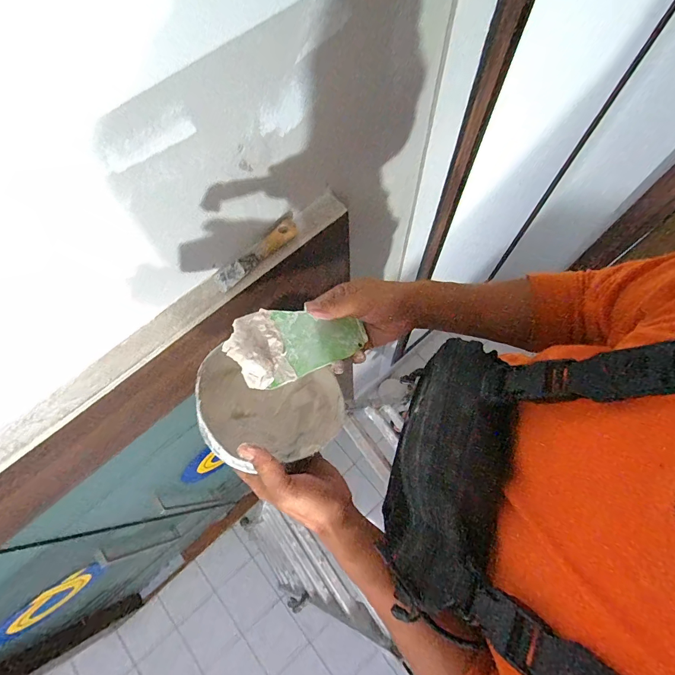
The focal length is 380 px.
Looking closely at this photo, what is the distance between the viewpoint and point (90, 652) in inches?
78.96

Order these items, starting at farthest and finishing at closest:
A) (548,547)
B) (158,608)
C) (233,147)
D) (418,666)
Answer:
(158,608) > (233,147) > (418,666) > (548,547)

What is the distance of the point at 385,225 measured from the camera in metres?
0.947

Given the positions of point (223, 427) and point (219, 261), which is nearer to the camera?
point (223, 427)

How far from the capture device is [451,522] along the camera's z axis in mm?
300

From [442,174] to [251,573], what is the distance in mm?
2354

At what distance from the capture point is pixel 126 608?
2.155m

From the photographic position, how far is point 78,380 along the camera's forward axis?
55.6cm

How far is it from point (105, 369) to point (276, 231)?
1.082 feet

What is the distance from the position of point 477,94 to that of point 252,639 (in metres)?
2.716

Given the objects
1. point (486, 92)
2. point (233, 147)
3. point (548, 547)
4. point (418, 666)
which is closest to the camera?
point (548, 547)

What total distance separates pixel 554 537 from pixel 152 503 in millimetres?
1454

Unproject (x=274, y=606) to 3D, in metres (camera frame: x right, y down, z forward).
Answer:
(-0.361, 1.553, 2.179)

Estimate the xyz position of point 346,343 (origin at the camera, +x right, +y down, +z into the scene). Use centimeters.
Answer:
(1.0, 0.6, 42.9)

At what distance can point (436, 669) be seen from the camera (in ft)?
1.137

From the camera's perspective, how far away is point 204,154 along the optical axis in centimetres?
44.0

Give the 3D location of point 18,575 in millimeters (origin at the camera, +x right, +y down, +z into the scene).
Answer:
(-1061, 793, 1257)

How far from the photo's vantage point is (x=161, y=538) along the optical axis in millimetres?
1656

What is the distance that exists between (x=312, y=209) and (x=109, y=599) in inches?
99.26

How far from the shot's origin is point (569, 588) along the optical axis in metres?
0.220

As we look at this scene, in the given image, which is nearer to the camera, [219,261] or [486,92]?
[219,261]

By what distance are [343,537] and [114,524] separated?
1.239 meters

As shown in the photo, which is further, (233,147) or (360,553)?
(233,147)
